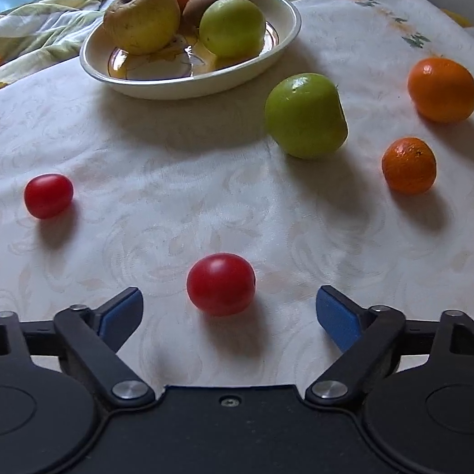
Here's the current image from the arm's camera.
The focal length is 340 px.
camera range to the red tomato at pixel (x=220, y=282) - 15.0 centimeters.
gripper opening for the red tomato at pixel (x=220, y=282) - 3.2 centimeters.
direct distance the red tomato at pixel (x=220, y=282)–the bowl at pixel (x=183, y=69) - 19.5 centimeters.
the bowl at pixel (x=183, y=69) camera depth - 26.6 centimeters.
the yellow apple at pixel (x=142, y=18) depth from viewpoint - 23.9 centimeters.
